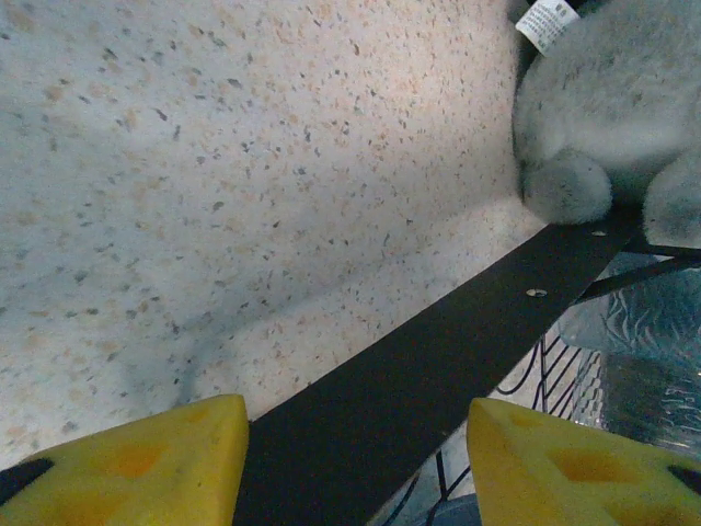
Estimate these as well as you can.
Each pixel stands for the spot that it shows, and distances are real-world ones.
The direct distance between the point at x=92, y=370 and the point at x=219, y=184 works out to 6 centimeters.
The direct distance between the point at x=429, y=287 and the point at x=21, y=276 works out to 17 centimeters.
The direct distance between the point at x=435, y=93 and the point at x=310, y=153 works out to 9 centimeters.
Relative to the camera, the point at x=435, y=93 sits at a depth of 21 centimeters.
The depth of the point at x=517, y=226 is 29 centimeters.
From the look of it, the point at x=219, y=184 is 14 centimeters from the camera.
